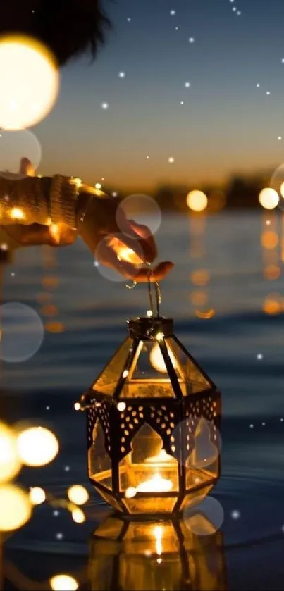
Q: How far does the lantern metal frame located at (152,416) lie from the point of view of this shot in metres? Answer in JSON.
A: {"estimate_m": 1.50}
Q: If you measured straight from the lantern handle ring located at (156,295) to the lantern metal frame located at (152,416) with a ruler, what would you get in metres? Answer in JSON.
A: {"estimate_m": 0.13}
Q: What's the distance between the point at (268,489) and the point at (89,215) in metres? Answer in JSON.
A: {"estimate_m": 0.49}
Q: Identify the one closer to the camera: the lantern handle ring located at (156,295) or the point at (268,489). Answer in JSON.
A: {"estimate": "lantern handle ring located at (156,295)"}
